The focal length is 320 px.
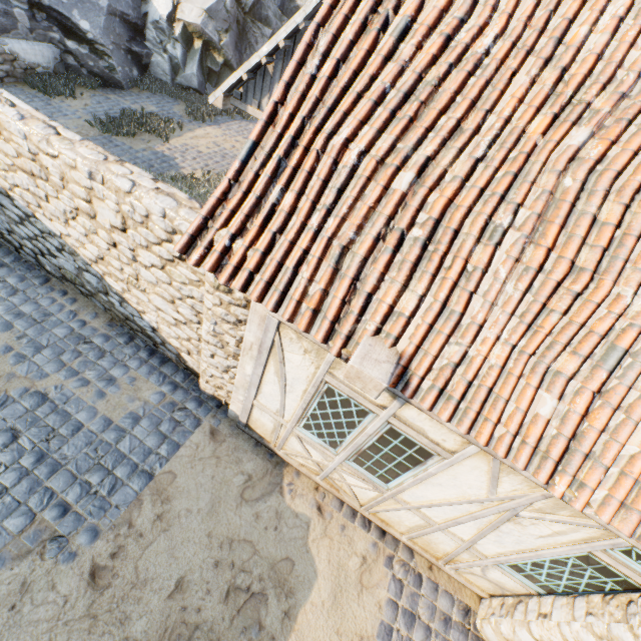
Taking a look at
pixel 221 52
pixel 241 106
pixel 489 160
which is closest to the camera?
pixel 489 160

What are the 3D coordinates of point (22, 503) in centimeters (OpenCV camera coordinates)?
(-361, 221, 388)

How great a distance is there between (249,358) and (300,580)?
9.91 ft

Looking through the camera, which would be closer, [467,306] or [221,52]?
[467,306]

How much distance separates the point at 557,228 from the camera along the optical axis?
9.22ft

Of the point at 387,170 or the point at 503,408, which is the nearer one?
the point at 503,408

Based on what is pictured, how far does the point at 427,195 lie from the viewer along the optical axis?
9.84 ft

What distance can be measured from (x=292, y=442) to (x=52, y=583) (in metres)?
3.02

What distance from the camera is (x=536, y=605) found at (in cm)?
387

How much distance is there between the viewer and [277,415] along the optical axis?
443 cm

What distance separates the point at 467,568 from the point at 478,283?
164 inches

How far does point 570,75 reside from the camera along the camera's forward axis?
292 cm

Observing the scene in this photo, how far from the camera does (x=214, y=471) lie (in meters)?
4.72

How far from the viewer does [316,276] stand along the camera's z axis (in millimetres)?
3066

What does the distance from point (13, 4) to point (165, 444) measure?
13.8 meters

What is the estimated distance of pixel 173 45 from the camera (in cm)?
1262

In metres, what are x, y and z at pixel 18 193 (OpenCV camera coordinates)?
(-4.52, -1.90, 4.80)

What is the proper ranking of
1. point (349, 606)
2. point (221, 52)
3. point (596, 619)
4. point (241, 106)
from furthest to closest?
point (221, 52), point (241, 106), point (349, 606), point (596, 619)

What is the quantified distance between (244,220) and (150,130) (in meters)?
9.95

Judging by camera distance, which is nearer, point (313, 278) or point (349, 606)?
point (313, 278)

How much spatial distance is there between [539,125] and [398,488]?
4.14m

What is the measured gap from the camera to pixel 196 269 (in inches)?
151

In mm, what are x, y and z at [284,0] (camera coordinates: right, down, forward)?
(-1547, -13924, 13945)
